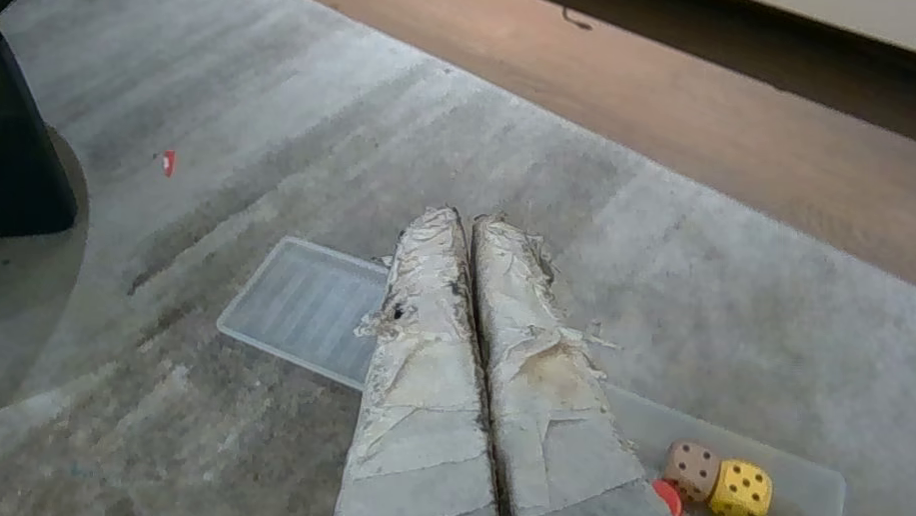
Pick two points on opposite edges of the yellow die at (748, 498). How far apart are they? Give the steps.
Real size ≈ 5.5 cm
Endpoints: (714, 487), (769, 505)
Size in the image = √((769 - 714)² + (505 - 487)²) = 58 px
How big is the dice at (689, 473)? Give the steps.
Real size ≈ 5.4 cm
Endpoints: (683, 494), (699, 445)
Size in the image = √((699 - 683)² + (494 - 445)²) = 52 px
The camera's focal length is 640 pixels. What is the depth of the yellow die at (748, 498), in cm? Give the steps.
Distance = focal length × real size / size in the image = 640 × 5.5 / 58 = 60.7 cm
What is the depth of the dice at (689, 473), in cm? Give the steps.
Distance = focal length × real size / size in the image = 640 × 5.4 / 52 = 66.5 cm
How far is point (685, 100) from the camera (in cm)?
113.8
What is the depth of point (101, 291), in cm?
94.7
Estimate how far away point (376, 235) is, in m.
0.977
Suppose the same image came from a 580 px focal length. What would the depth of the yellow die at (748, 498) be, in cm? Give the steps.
Distance = focal length × real size / size in the image = 580 × 5.5 / 58 = 55.0 cm
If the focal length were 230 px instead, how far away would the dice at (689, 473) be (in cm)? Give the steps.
Distance = focal length × real size / size in the image = 230 × 5.4 / 52 = 23.9 cm
